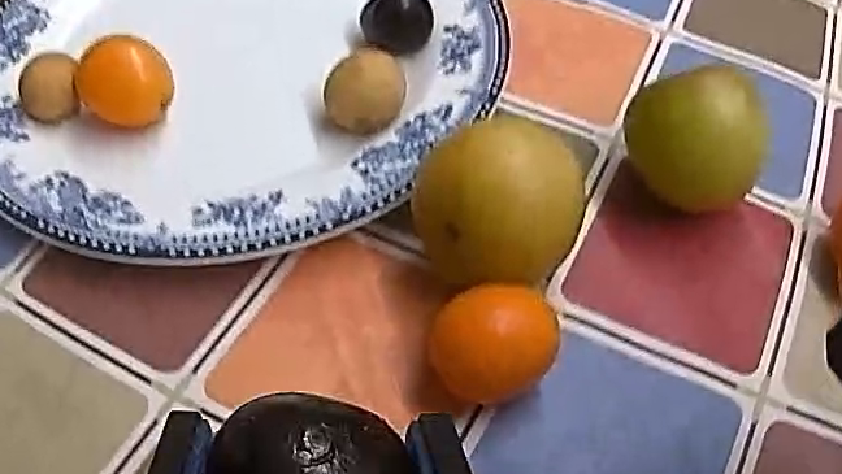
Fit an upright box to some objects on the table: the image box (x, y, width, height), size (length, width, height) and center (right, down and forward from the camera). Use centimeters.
green apple: [624, 64, 145, 149]; [4.5, 3.1, 4.6]; [8.9, -2.5, 24.6] cm

